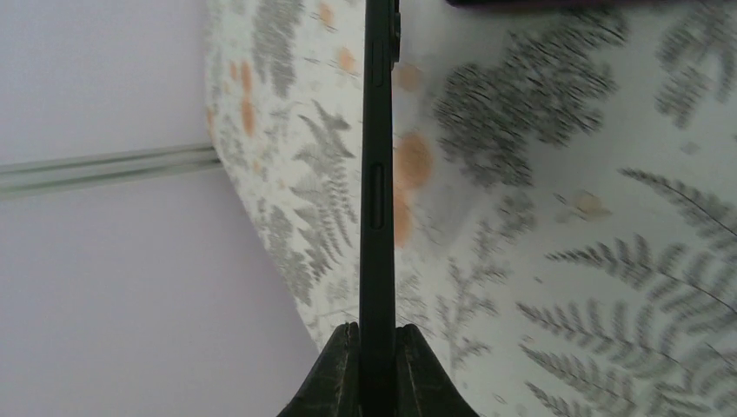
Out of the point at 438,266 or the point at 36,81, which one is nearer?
the point at 438,266

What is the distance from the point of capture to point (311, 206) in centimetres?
31.1

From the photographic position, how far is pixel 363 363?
0.078 m

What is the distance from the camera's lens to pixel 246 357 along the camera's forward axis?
39.8 cm

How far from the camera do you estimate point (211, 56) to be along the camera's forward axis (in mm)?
454

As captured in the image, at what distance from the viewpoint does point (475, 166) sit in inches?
6.53

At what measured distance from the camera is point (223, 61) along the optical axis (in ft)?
1.379

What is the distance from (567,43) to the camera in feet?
0.407

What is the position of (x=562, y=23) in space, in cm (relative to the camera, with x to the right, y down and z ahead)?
(6.4, -6.1, 12.4)

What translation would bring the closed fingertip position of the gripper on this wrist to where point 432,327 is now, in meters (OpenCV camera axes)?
(0.034, 0.034, 0.120)

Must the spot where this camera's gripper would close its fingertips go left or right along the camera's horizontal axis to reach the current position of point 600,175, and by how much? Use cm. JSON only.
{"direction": "right", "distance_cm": 7.5}

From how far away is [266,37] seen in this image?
1.038 ft

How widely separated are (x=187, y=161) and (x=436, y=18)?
0.499m

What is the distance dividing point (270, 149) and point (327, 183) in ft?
0.353

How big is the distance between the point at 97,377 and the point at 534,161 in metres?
0.418

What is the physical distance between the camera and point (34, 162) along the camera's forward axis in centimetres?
47.1

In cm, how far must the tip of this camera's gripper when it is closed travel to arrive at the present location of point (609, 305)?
9.0

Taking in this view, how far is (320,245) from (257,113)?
15.2 cm

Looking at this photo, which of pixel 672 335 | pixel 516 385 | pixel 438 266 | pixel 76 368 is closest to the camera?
pixel 672 335

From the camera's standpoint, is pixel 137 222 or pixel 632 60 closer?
pixel 632 60

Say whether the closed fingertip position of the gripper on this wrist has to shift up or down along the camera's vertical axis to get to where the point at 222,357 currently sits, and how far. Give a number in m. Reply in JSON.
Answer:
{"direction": "down", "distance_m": 0.122}

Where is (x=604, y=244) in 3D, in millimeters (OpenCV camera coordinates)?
(80, 13, 128)

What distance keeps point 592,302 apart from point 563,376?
0.124 feet

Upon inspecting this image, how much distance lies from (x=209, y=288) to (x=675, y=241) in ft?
1.445

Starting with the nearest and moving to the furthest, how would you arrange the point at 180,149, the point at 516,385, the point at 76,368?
the point at 516,385 < the point at 76,368 < the point at 180,149

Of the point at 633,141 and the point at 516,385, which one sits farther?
the point at 516,385

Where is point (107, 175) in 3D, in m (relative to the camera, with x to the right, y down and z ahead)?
(-0.358, -0.044, 0.507)
